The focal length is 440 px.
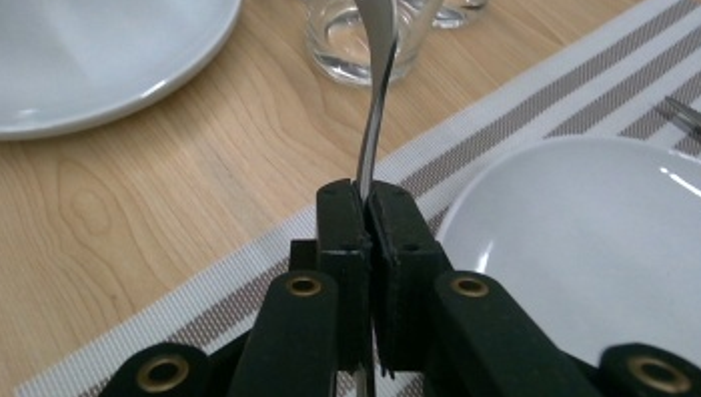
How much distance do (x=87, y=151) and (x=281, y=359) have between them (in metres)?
0.18

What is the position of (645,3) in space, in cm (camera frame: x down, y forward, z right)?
(-13.6, 31.2, 20.5)

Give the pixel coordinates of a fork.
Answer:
(377, 39)

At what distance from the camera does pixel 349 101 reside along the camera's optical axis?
0.753 feet

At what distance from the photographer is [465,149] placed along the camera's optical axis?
0.23 metres

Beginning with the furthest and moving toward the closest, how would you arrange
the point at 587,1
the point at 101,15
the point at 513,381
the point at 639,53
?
the point at 587,1
the point at 639,53
the point at 101,15
the point at 513,381

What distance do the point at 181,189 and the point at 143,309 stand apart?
5.4 cm

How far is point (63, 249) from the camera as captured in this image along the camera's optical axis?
0.17m

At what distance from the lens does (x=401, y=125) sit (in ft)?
0.74

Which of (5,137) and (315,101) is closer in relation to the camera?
(5,137)

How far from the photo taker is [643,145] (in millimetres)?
218

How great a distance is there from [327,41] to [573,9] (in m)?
0.18

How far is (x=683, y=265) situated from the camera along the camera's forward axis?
0.21 meters

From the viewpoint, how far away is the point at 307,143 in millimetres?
212

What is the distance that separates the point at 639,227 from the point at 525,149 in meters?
0.07

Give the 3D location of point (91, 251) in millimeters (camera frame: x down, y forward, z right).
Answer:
(22, 171, -106)

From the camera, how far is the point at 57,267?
16.6cm

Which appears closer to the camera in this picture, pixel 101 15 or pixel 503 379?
pixel 503 379
